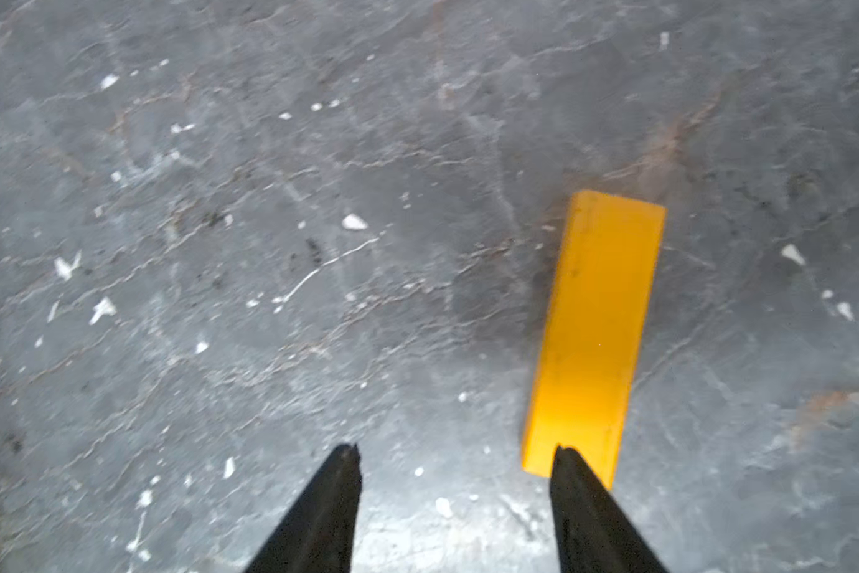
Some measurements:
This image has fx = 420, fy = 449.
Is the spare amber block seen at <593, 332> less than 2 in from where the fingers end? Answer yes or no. No.
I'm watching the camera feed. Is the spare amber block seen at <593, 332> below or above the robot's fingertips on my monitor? Above.
